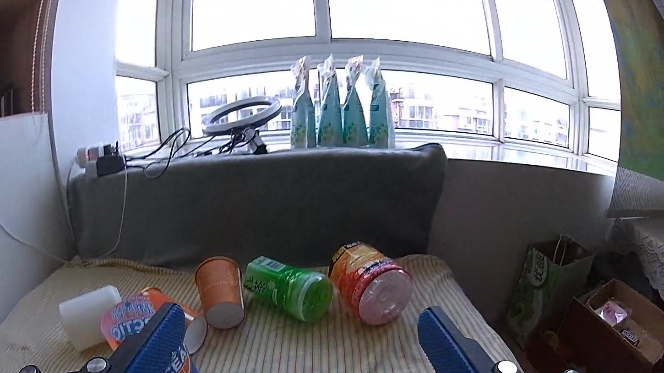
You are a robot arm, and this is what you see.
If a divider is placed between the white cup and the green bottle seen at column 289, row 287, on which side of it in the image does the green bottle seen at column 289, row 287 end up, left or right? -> right
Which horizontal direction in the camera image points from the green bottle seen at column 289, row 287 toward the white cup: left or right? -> left
